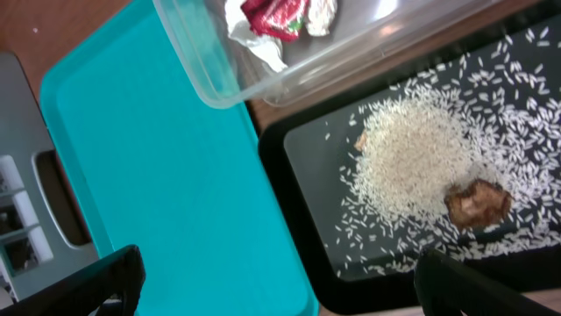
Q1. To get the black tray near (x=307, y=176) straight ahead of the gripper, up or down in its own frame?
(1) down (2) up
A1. (1) down

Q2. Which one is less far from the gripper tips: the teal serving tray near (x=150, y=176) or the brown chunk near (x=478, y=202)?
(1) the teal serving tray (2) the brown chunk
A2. (2) the brown chunk

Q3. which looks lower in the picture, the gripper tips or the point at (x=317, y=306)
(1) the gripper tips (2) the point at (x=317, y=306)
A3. (2) the point at (x=317, y=306)

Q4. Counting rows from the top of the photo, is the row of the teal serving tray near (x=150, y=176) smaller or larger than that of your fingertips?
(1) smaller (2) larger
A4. (1) smaller

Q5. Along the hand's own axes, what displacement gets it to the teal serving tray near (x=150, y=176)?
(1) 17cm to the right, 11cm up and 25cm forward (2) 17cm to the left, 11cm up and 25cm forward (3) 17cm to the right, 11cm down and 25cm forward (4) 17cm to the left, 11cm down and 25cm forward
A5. (4) 17cm to the left, 11cm down and 25cm forward

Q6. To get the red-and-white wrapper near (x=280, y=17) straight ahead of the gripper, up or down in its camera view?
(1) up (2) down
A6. (1) up

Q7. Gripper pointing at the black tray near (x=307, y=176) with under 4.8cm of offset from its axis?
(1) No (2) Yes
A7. (1) No

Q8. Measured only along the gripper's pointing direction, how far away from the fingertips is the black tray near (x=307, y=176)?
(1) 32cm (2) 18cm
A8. (2) 18cm

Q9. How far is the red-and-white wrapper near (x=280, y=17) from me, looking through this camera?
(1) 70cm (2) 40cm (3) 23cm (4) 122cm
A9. (3) 23cm

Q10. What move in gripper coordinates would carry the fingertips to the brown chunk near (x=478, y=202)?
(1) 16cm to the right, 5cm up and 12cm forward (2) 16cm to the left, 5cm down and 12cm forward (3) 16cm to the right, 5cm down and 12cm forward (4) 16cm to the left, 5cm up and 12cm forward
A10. (3) 16cm to the right, 5cm down and 12cm forward

